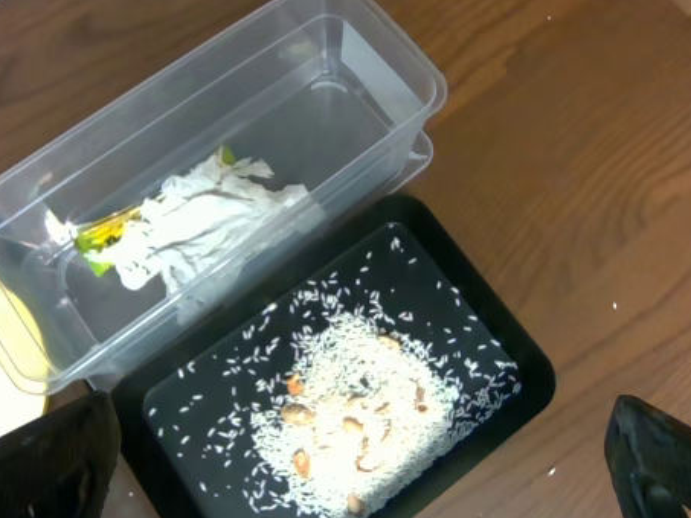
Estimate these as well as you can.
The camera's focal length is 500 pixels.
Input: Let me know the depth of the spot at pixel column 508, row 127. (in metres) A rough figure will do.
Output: 0.44 metres.
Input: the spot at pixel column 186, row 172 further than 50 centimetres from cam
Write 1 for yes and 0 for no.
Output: 0
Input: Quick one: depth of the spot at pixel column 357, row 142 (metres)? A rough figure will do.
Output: 0.43 metres.
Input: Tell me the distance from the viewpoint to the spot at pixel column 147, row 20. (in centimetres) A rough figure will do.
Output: 46 centimetres.
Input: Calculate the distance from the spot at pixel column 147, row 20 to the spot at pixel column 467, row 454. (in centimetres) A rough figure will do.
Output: 47 centimetres.
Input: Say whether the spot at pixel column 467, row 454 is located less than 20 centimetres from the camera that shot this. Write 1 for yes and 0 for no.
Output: 0
